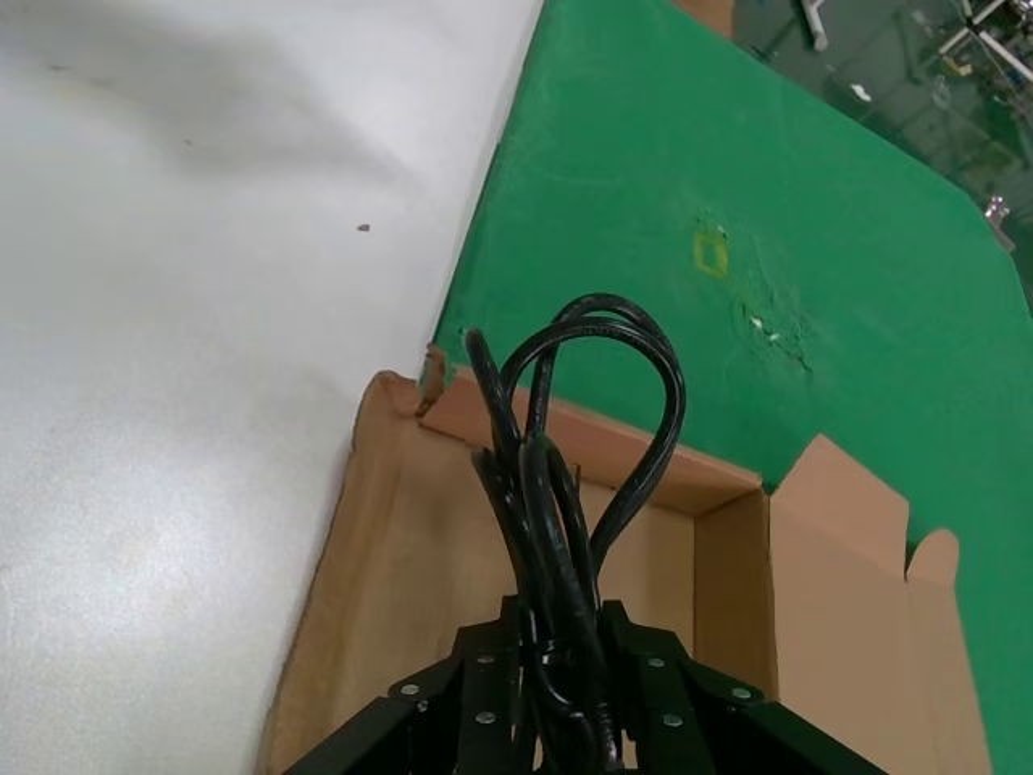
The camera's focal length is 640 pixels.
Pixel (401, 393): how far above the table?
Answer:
Relative to the table, the height of pixel (401, 393) is 4.0 centimeters.
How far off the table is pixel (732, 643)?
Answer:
Measured up from the table, pixel (732, 643) is at 2.9 centimeters.
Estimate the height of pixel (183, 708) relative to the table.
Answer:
Relative to the table, the height of pixel (183, 708) is 0.0 centimeters.
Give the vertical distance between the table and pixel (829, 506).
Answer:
Pixel (829, 506) is 4.2 centimeters above the table.
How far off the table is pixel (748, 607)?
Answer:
Relative to the table, the height of pixel (748, 607) is 3.9 centimeters.
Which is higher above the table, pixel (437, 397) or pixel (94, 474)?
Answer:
The one that's higher is pixel (437, 397).
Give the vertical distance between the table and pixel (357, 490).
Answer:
Relative to the table, the height of pixel (357, 490) is 3.3 centimeters.
